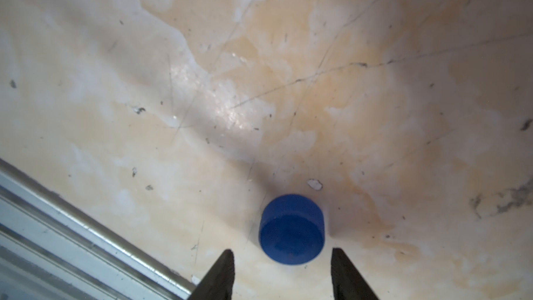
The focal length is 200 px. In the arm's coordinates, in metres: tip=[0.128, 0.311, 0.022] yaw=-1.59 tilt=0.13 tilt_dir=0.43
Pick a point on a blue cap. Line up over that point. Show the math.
Blue cap: at (293, 230)
Going straight down, the gripper lands at: (284, 263)
Gap right in the picture ≈ 0.004 m
Gap up in the picture ≈ 0.019 m
Picture right, in the arm's axes = (cos(yaw), sin(yaw)) = (cos(-1.59), sin(-1.59)) = (-0.019, -1.000)
Picture up, in the arm's axes = (-sin(yaw), cos(yaw)) = (1.000, -0.019)
Move = gap right × picture right + gap up × picture up = 0.004 × (-0.019, -1.000) + 0.019 × (1.000, -0.019) = (0.019, -0.004) m
New position = tip + move = (0.128, 0.311) + (0.019, -0.004) = (0.147, 0.307) m
Length of the move = √(0.019² + (-0.004)²) = 0.019 m
Lined up before moving (within 0.02 m)? 0.019 < 0.02, so yes
